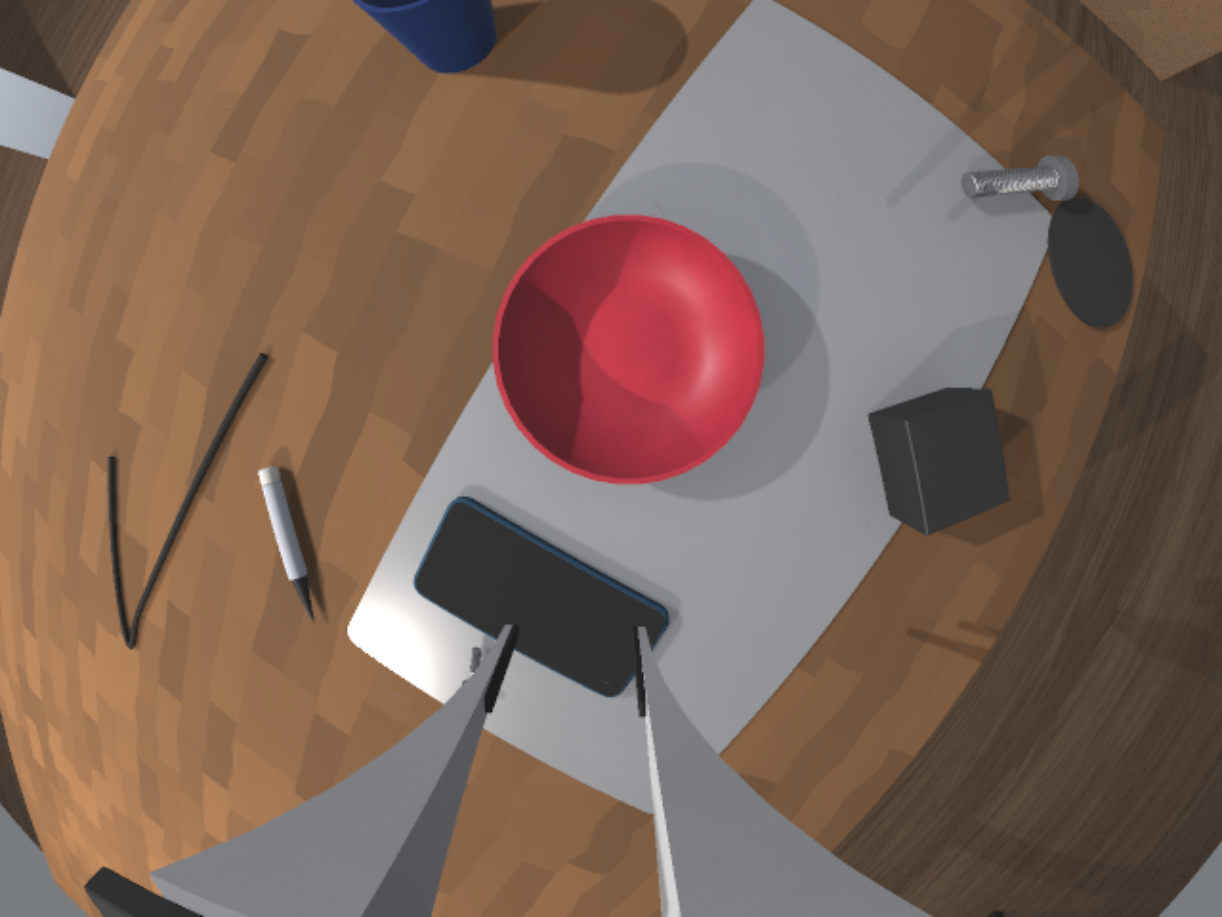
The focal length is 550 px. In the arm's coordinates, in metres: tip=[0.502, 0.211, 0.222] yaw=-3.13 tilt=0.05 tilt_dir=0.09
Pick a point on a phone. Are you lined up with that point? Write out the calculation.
Phone: at (537, 595)
Going straight down, the gripper lands at: (603, 514)
Gap right in the picture ~ -0.037 m
Gap up in the picture ~ -0.046 m
Picture right, in the arm's axes = (cos(yaw), sin(yaw)) = (cos(-3.13), sin(-3.13)) = (-1.000, -0.012)
Picture up, in the arm's axes = (-sin(yaw), cos(yaw)) = (0.012, -1.000)
Move = gap right * picture right + gap up * picture up = -0.037 * (-1.000, -0.012) + (-0.046) * (0.012, -1.000) = (0.036, 0.046) m
New position = tip + move = (0.502, 0.211) + (0.036, 0.046) = (0.538, 0.257) m
Distance to move = sqrt(0.036**2 + 0.046**2) = 0.058 m
Lined up (within 0.02 m)? 0.058 >= 0.02, so no
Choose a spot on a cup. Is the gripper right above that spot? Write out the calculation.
Cup: at (438, 29)
Going straight down, the gripper lands at: (603, 514)
Gap right in the picture ~ -0.084 m
Gap up in the picture ~ 0.262 m
Picture right, in the arm's axes = (cos(yaw), sin(yaw)) = (cos(-3.13), sin(-3.13)) = (-1.000, -0.012)
Picture up, in the arm's axes = (-sin(yaw), cos(yaw)) = (0.012, -1.000)
Move = gap right * picture right + gap up * picture up = -0.084 * (-1.000, -0.012) + 0.262 * (0.012, -1.000) = (0.087, -0.261) m
New position = tip + move = (0.502, 0.211) + (0.087, -0.261) = (0.589, -0.050) m
Distance to move = sqrt(0.087**2 + (-0.261)**2) = 0.275 m
Lined up (within 0.02 m)? 0.275 >= 0.02, so no
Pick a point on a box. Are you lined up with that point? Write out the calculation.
Box: at (940, 457)
Going straight down, the gripper lands at: (603, 514)
Gap right in the picture ~ 0.170 m
Gap up in the picture ~ 0.039 m
Picture right, in the arm's axes = (cos(yaw), sin(yaw)) = (cos(-3.13), sin(-3.13)) = (-1.000, -0.012)
Picture up, in the arm's axes = (-sin(yaw), cos(yaw)) = (0.012, -1.000)
Move = gap right * picture right + gap up * picture up = 0.170 * (-1.000, -0.012) + 0.039 * (0.012, -1.000) = (-0.170, -0.041) m
New position = tip + move = (0.502, 0.211) + (-0.170, -0.041) = (0.332, 0.170) m
Distance to move = sqrt((-0.170)**2 + (-0.041)**2) = 0.175 m
Lined up (within 0.02 m)? 0.175 >= 0.02, so no
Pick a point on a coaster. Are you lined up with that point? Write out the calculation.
Coaster: at (1091, 262)
Going straight down, the gripper lands at: (603, 514)
Gap right in the picture ~ 0.334 m
Gap up in the picture ~ 0.170 m
Picture right, in the arm's axes = (cos(yaw), sin(yaw)) = (cos(-3.13), sin(-3.13)) = (-1.000, -0.012)
Picture up, in the arm's axes = (-sin(yaw), cos(yaw)) = (0.012, -1.000)
Move = gap right * picture right + gap up * picture up = 0.334 * (-1.000, -0.012) + 0.170 * (0.012, -1.000) = (-0.332, -0.174) m
New position = tip + move = (0.502, 0.211) + (-0.332, -0.174) = (0.170, 0.037) m
Distance to move = sqrt((-0.332)**2 + (-0.174)**2) = 0.375 m
Lined up (within 0.02 m)? 0.375 >= 0.02, so no
